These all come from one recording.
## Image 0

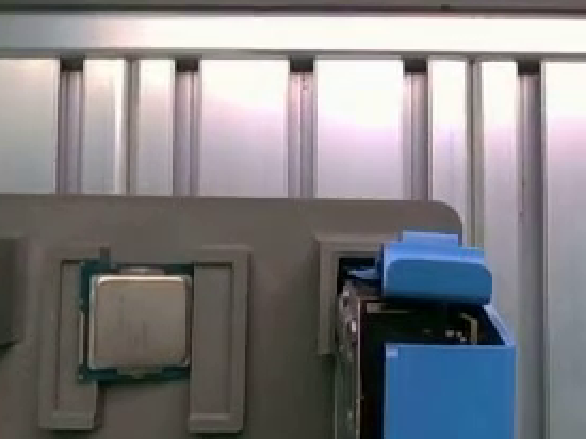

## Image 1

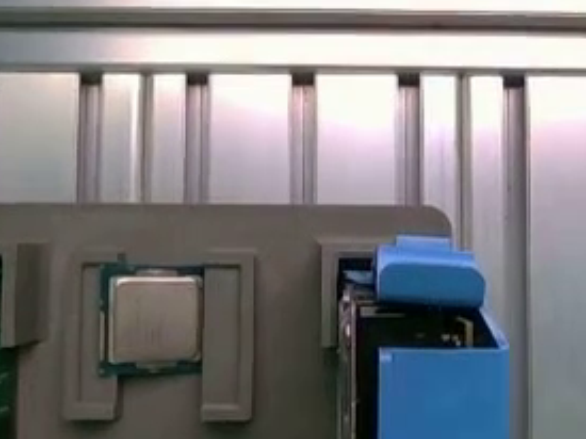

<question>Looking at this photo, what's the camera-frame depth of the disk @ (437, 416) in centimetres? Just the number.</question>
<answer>12.5</answer>
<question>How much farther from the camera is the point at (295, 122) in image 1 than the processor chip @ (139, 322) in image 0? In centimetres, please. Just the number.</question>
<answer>4.4</answer>
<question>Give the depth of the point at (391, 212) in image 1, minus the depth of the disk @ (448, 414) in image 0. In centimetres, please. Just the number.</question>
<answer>18.0</answer>
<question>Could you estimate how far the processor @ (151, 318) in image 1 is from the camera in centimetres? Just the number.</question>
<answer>29.7</answer>
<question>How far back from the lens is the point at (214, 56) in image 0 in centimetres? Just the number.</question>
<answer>29.5</answer>
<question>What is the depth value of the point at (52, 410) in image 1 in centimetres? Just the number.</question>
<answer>30.6</answer>
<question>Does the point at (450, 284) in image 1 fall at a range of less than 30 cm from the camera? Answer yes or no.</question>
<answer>Yes.</answer>
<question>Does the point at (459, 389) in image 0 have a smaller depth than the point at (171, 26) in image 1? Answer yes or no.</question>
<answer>Yes.</answer>
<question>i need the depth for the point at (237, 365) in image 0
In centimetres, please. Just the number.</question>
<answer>27.3</answer>
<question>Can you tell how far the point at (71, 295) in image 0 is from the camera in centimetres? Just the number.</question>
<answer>27.5</answer>
